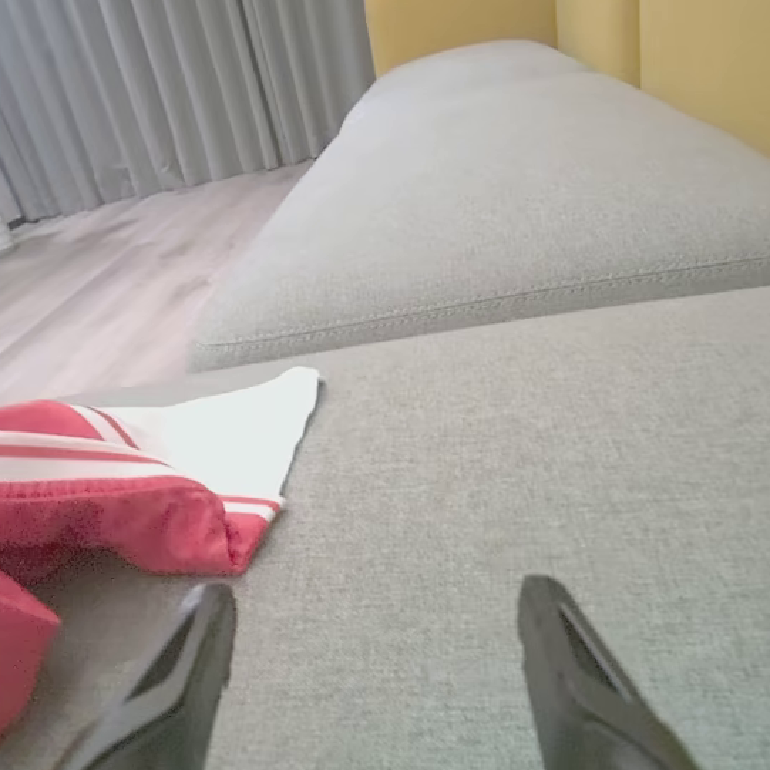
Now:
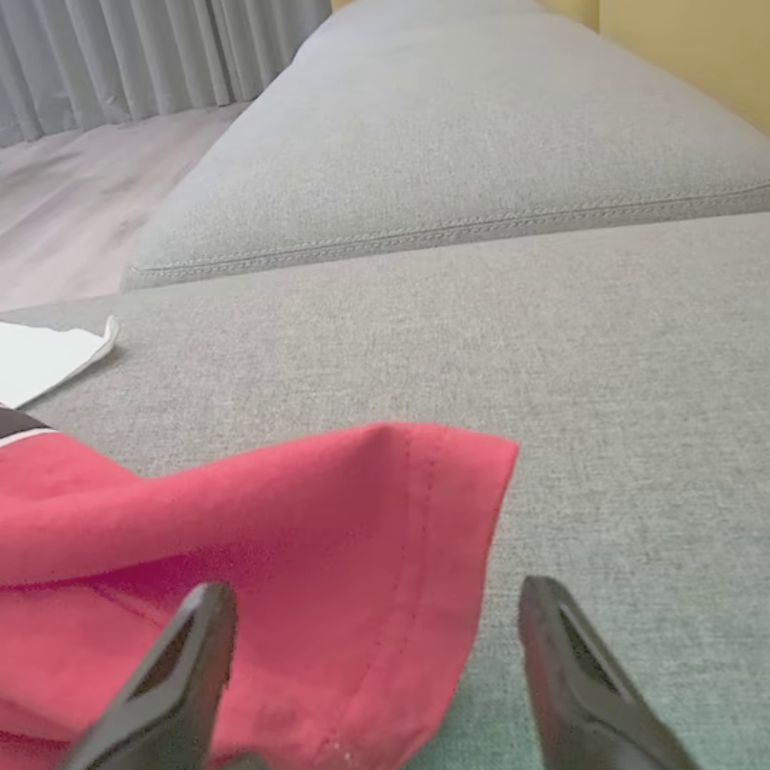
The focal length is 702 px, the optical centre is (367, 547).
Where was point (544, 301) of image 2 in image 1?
[614, 387]
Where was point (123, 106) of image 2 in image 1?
[177, 173]
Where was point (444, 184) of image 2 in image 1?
[499, 254]
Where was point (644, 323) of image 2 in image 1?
[719, 411]
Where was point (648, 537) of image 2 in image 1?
[744, 650]
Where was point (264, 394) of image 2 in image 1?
[340, 491]
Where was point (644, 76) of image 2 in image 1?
[692, 135]
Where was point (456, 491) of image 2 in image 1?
hidden
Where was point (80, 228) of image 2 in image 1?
[139, 292]
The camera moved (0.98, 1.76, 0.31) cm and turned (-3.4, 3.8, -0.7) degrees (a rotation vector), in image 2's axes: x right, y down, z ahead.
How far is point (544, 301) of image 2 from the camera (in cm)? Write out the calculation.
Match in image 1: (614, 387)
Lens distortion: small
Without the rotation = (614, 387) rotated by (3.4, -3.8, 0.7) degrees = (568, 349)
Parallax in y = 349 − 301 = 48 px
Pixels from centre = 349 − 547 = -198 px
Depth = (focal length × move down − pixels from centre × move ahead) / parallax = (702 × 1.76 − (-198) × 0.31) / 48 = (1235.52 − (-61.38)) / 48 = 1296.9 / 48 = 27.0 cm
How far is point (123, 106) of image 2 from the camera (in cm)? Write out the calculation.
Match in image 1: (177, 173)
Lens distortion: small
Without the rotation = (177, 173) rotated by (3.4, -3.8, 0.7) degrees = (124, 106)
Parallax in x = 124 − 123 = 1 px, too small to triangulate
Depth by eye ≈ 318.0 cm
